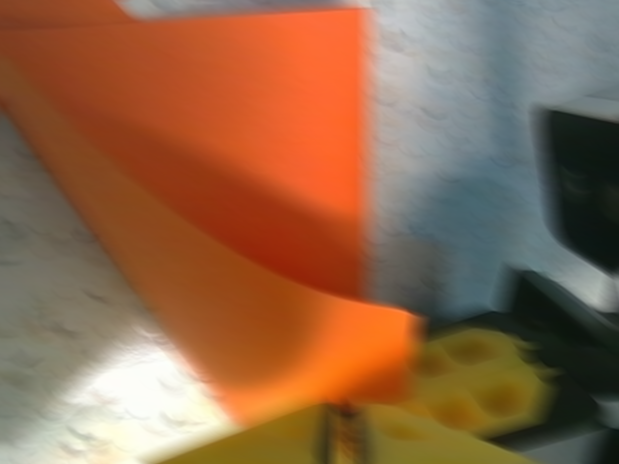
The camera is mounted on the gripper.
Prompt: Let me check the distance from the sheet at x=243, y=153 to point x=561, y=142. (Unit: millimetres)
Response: 85 millimeters

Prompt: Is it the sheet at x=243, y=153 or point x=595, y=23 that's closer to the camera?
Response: the sheet at x=243, y=153

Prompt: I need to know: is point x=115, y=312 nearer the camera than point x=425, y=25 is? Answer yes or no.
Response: yes

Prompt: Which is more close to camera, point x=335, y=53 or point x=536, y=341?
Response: point x=335, y=53

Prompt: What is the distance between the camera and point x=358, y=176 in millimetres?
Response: 125 millimeters

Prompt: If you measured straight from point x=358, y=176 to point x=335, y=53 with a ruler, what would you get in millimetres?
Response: 29 millimeters

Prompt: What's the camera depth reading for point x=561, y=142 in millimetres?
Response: 134 millimeters

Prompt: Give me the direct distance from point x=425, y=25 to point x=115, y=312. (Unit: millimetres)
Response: 103 millimeters

